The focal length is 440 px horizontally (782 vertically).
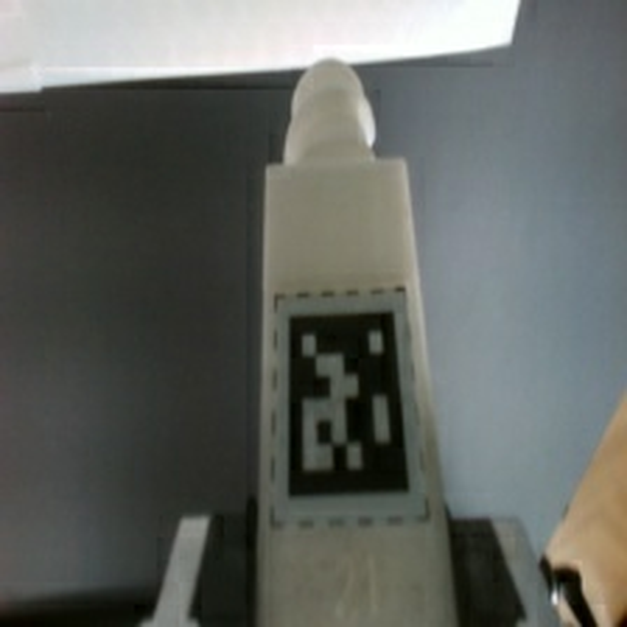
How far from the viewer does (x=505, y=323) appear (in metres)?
0.28

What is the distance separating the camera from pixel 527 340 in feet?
0.95

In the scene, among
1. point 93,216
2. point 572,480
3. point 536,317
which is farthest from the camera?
point 572,480

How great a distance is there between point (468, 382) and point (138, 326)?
0.21m

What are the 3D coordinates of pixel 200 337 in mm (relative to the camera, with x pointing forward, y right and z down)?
(267, -71, 10)

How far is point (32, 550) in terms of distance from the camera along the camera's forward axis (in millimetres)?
362

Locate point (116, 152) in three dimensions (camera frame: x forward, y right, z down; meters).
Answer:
(0.209, -0.095, -0.041)

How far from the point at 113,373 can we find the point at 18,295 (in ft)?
0.18

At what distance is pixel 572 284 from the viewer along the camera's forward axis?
27.0cm

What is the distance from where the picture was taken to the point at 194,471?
1.080ft

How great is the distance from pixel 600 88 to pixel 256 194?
16.9cm

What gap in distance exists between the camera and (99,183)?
0.21m

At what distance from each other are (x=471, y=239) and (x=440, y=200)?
2.8cm

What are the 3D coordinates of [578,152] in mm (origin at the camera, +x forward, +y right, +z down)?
(227, 133, -45)

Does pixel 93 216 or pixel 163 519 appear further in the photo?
pixel 163 519

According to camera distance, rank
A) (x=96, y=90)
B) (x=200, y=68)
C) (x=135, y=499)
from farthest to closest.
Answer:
(x=135, y=499), (x=96, y=90), (x=200, y=68)

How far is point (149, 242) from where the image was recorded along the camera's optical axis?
23.3 centimetres

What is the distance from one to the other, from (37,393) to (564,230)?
1.050 ft

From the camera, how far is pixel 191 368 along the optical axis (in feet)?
0.91

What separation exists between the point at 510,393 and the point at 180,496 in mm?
250

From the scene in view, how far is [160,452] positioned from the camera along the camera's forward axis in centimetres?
31.5

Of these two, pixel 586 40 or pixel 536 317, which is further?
pixel 536 317

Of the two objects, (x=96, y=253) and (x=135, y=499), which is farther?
(x=135, y=499)
